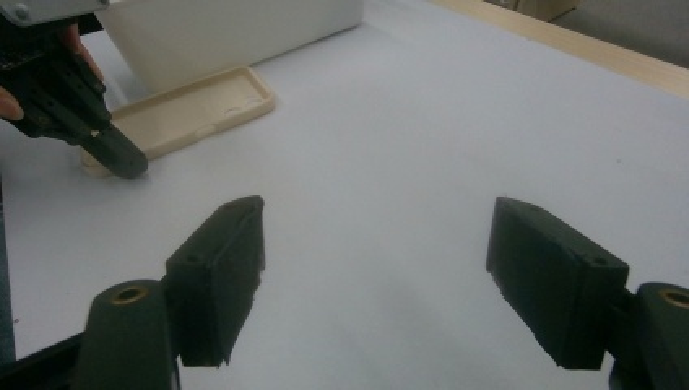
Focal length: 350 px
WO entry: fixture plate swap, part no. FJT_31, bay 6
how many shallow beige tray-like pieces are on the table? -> just one
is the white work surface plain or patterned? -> plain, no pattern
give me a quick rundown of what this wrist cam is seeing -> Two dark gripper fingers stick in from the bottom corners over a mostly empty white surface. At the upper left, another dark gripper is at a shallow beige tray-like piece, next to a white box-like object. A light wood-coloured edge runs along the top right.
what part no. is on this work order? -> The part number is FJT_31.
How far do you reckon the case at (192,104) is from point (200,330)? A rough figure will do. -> 32cm
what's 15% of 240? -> 36
